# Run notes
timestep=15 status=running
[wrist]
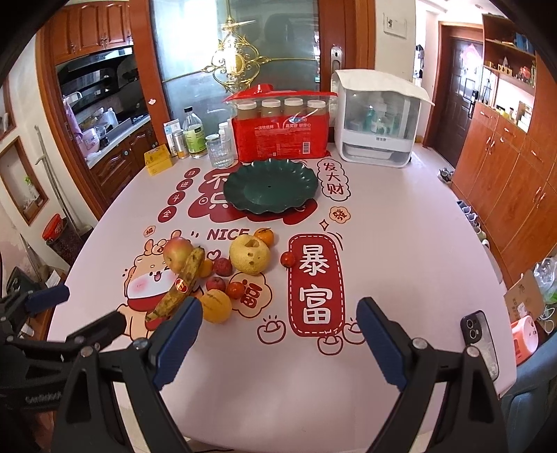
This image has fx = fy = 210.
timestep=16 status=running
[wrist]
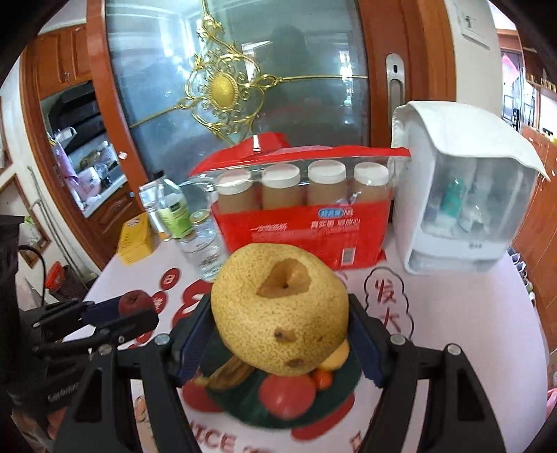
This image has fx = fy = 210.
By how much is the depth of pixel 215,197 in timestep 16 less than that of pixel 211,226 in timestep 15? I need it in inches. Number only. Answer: 6.0
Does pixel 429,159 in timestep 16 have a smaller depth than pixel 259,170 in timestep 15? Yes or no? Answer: Yes.
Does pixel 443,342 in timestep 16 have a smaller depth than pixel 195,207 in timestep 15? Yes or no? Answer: Yes.
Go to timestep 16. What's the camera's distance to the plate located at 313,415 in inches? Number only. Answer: 7.6
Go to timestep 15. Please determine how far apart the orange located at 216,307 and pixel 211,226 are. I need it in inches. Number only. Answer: 8.8
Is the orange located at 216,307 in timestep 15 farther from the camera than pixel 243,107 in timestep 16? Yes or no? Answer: No.
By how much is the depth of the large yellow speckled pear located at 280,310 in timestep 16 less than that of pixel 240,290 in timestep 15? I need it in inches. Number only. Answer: 10.1
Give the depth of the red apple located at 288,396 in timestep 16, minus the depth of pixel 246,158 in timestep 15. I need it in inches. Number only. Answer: -17.4
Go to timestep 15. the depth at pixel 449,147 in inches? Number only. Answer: 75.0
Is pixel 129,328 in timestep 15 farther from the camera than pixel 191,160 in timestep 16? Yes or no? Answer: No.
